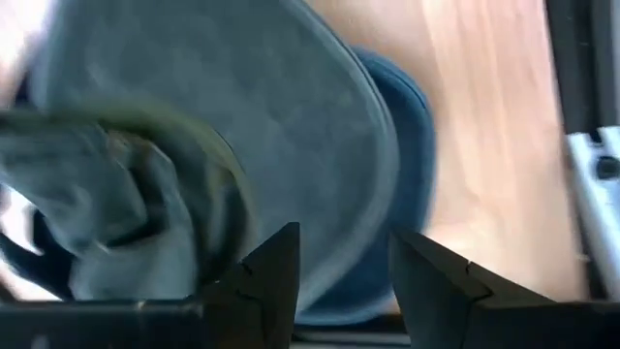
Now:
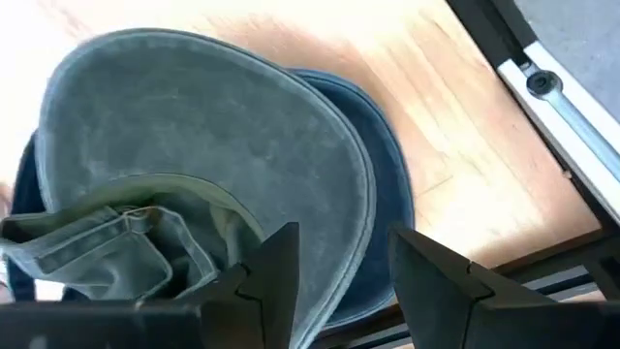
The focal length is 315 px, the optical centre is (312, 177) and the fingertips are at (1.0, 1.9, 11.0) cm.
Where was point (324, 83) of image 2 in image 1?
[384, 74]
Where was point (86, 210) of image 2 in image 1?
[74, 120]
